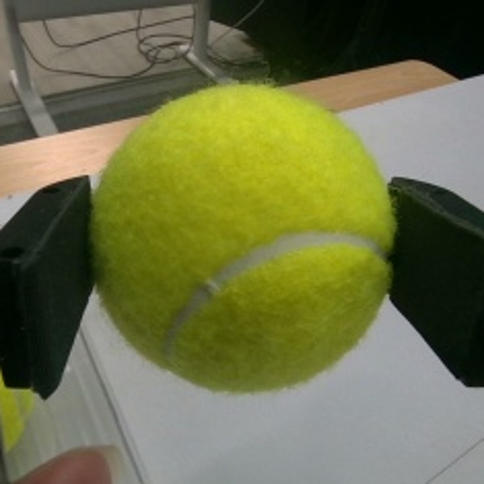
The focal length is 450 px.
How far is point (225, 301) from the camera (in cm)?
6.8
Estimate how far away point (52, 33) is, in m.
2.181
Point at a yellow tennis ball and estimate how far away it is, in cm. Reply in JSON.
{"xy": [242, 233], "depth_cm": 6.6}
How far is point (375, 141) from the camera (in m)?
0.446
